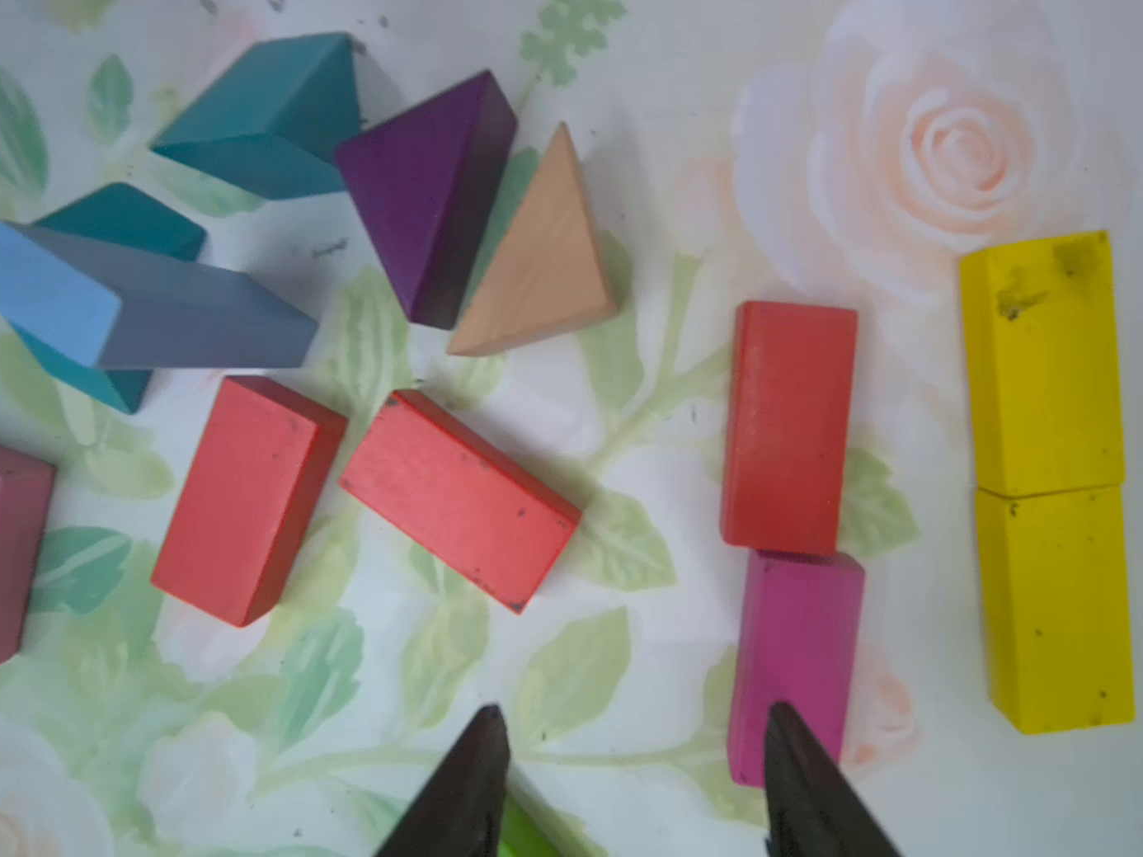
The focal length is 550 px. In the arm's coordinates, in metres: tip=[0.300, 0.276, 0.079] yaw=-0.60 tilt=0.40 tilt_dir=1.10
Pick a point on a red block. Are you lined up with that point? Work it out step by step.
Red block: pixel (790, 426)
Going straight down, the gripper lands at: (649, 577)
Gap right in the image ≈ 0.036 m
Gap up in the image ≈ 0.044 m
Image right, in the arm's axes = (cos(yaw), sin(yaw)) = (cos(-0.60), sin(-0.60)) = (0.825, -0.565)
Image up, in the arm's axes = (-sin(yaw), cos(yaw)) = (0.565, 0.825)
Move = gap right · image right + gap up · image up = 0.036 · (0.825, -0.565) + 0.044 · (0.565, 0.825) = (0.055, 0.016) m
New position = tip + move = (0.300, 0.276) + (0.055, 0.016) = (0.355, 0.292) m
Length of the move = √(0.055² + 0.016²) = 0.057 m
Lined up (within 0.02 m)? 0.057 ≥ 0.02, so no
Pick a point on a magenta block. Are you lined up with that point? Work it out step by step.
Magenta block: pixel (796, 656)
Going straight down, the gripper lands at: (649, 577)
Gap right in the image ≈ 0.040 m
Gap up in the image ≈ -0.014 m
Image right, in the arm's axes = (cos(yaw), sin(yaw)) = (cos(-0.60), sin(-0.60)) = (0.825, -0.565)
Image up, in the arm's axes = (-sin(yaw), cos(yaw)) = (0.565, 0.825)
Move = gap right · image right + gap up · image up = 0.040 · (0.825, -0.565) + (-0.014) · (0.565, 0.825) = (0.025, -0.034) m
New position = tip + move = (0.300, 0.276) + (0.025, -0.034) = (0.325, 0.242) m
Length of the move = √(0.025² + (-0.034)²) = 0.042 m
Lined up (within 0.02 m)? 0.042 ≥ 0.02, so no
